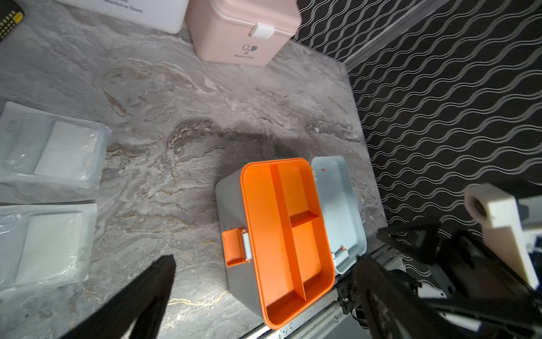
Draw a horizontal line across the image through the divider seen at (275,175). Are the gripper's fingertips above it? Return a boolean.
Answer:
false
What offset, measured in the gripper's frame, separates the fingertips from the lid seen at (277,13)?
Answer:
23 millimetres right, 165 millimetres up and 413 millimetres forward
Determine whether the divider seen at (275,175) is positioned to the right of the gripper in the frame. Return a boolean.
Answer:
true
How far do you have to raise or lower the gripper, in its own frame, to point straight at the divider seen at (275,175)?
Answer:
85 millimetres down
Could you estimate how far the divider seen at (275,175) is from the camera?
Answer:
334 millimetres
